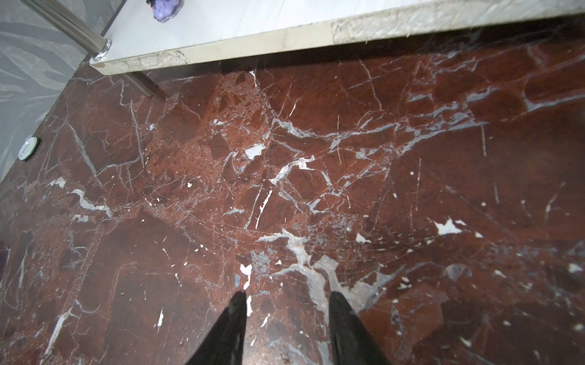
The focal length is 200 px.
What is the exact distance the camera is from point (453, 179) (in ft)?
0.432

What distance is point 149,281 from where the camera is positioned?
0.191 m

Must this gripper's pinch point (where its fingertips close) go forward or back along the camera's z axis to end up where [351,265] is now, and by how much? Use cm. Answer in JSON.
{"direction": "forward", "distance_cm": 4.1}

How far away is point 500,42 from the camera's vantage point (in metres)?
0.149

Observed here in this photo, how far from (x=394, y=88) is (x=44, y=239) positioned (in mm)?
454

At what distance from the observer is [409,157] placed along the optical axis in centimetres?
14.6

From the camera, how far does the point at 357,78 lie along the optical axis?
18.3 cm

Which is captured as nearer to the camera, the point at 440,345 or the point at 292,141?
the point at 440,345

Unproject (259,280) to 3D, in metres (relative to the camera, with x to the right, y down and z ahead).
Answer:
(-0.020, 0.068, 0.155)

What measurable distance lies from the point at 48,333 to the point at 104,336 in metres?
0.088

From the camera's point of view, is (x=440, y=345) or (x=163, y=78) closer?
(x=440, y=345)

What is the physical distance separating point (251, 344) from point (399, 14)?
0.211m

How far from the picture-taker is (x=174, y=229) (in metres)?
0.201

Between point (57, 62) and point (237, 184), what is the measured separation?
0.643 m

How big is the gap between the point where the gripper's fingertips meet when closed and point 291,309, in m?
0.054

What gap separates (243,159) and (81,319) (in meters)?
0.223

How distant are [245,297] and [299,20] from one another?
0.516ft

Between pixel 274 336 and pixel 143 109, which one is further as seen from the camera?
pixel 143 109

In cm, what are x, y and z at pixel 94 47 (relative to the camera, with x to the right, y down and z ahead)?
(-22.4, -15.0, 24.0)

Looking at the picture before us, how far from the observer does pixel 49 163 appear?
352mm

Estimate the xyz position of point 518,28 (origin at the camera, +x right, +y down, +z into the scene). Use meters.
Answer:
(0.168, -0.105, 0.148)

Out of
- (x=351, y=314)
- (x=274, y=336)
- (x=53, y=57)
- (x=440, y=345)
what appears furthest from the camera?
(x=53, y=57)

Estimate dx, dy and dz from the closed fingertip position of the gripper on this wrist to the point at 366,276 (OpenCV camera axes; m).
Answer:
(0.051, 0.004, 0.036)

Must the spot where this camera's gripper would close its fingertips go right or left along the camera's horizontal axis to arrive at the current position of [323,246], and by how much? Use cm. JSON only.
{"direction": "right", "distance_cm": 2.6}

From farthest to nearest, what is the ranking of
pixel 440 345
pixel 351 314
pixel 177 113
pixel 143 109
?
pixel 143 109, pixel 177 113, pixel 440 345, pixel 351 314

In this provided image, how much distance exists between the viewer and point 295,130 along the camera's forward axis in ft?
0.620

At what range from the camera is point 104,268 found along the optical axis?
21.8cm
